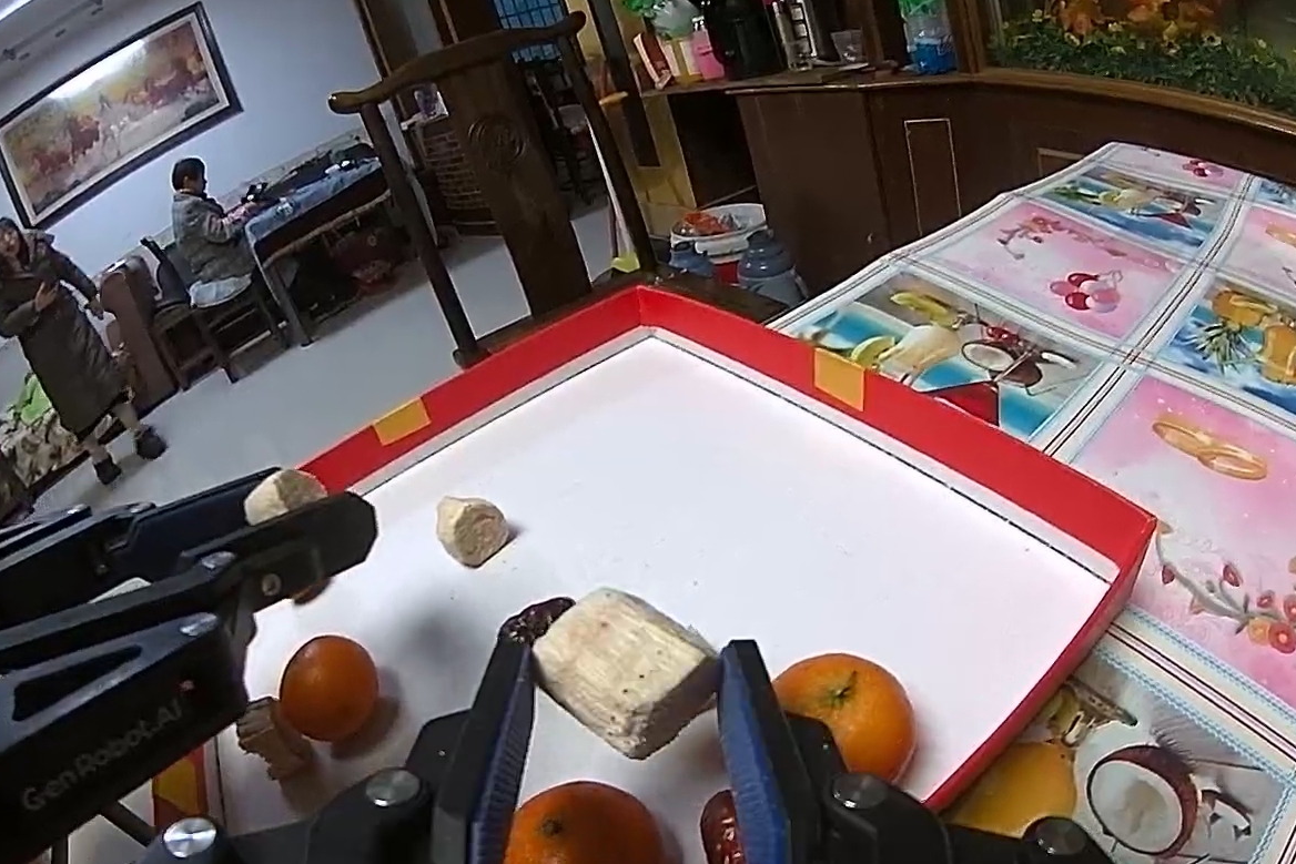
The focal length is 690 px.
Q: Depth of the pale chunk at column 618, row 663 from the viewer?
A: The camera is 11.2 centimeters from the pale chunk at column 618, row 663.
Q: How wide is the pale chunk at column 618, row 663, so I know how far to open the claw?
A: 2.9 centimeters or so.
